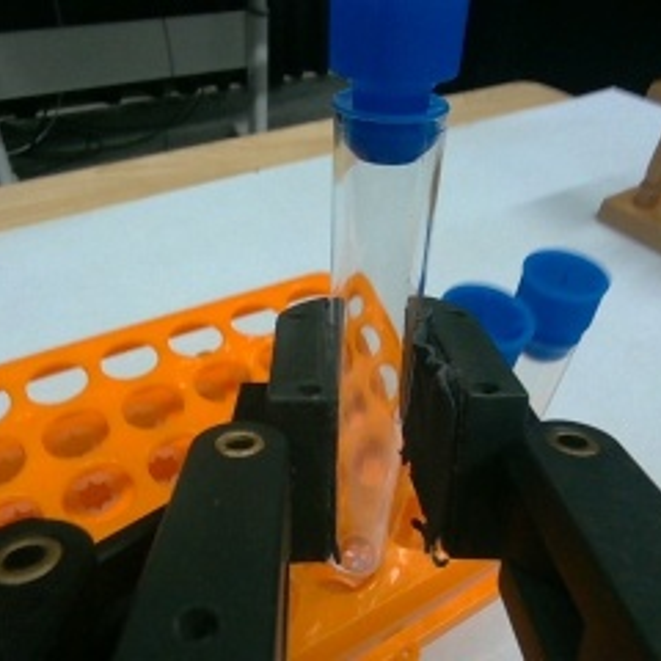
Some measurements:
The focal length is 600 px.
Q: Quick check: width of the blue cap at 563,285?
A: Just about 1.5 centimeters.
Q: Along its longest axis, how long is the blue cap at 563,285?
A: Approximately 2.2 centimeters.
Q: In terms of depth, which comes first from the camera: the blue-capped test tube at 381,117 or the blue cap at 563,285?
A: Should be the blue-capped test tube.
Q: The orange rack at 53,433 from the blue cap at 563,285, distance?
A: Approximately 13.9 centimeters.
